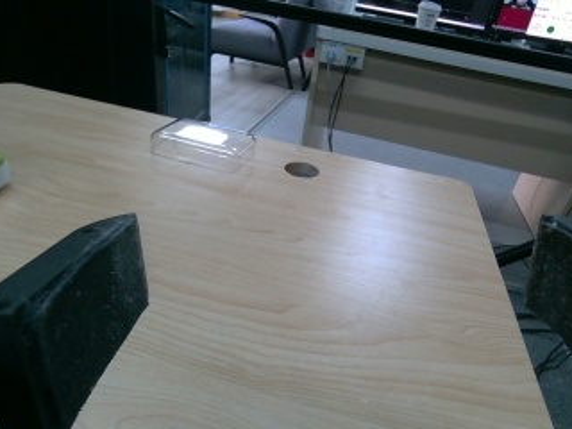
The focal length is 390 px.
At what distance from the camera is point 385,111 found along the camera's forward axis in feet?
4.120

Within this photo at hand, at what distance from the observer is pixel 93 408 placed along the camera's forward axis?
232 mm

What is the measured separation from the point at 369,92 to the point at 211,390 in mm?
1155

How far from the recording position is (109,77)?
4.069 feet

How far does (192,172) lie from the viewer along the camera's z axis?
1.682ft

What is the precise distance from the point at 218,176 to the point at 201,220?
0.346 feet

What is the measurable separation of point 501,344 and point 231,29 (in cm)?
283.5

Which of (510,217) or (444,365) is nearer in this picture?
(444,365)

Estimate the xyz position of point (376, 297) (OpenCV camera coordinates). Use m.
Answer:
(0.080, 0.073, 0.337)

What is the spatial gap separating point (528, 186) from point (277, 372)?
5.818 ft

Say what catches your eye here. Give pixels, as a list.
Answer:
- clear box [202,142]

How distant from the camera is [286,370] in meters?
0.264

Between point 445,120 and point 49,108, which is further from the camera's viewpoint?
point 445,120

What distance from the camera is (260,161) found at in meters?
0.560

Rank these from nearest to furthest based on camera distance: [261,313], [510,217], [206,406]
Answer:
[206,406] < [261,313] < [510,217]

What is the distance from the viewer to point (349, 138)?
141.2 cm

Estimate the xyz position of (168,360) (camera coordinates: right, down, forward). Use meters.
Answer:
(-0.078, 0.098, 0.265)

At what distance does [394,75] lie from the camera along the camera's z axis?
3.928ft
